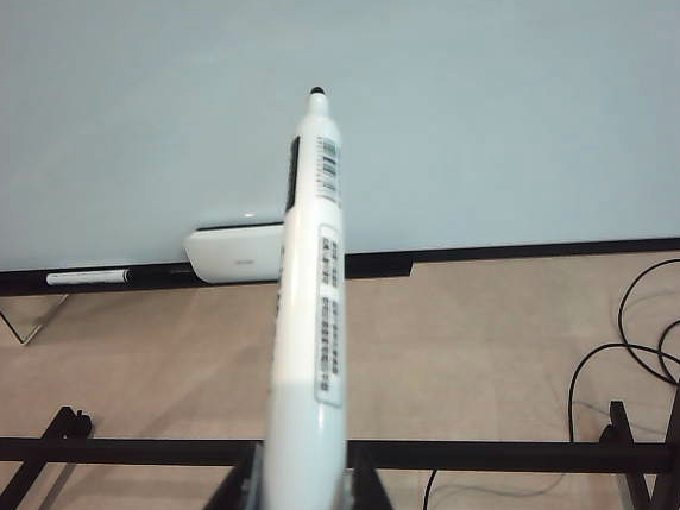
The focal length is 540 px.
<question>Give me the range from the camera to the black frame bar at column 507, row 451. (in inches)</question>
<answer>29.6 inches</answer>
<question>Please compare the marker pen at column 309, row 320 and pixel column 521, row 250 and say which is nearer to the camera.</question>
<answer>the marker pen at column 309, row 320</answer>
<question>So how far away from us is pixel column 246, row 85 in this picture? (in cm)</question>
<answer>48.9 centimeters</answer>
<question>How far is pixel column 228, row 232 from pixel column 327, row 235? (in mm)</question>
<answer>465 millimeters</answer>
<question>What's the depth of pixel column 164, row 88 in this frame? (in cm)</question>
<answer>50.5 centimeters</answer>
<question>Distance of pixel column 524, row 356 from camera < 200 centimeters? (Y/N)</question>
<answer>Y</answer>
